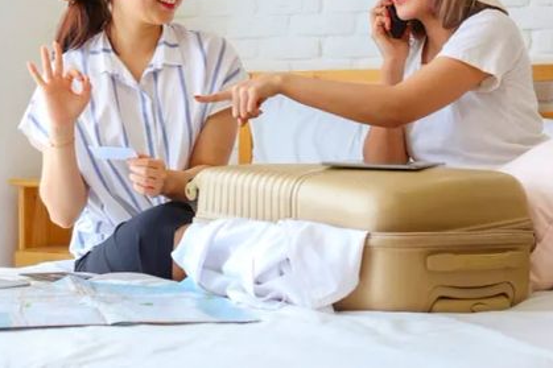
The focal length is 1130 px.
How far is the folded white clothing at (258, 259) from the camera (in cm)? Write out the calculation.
Endpoints: (172, 252), (360, 271)
Actual size: about 23.7 cm
Apparent size = sqrt((360 - 172)^2 + (271 - 252)^2) = 189 px
Depth = focal length * actual size / apparent size = 1130 * 23.7 / 189 = 141.7 cm
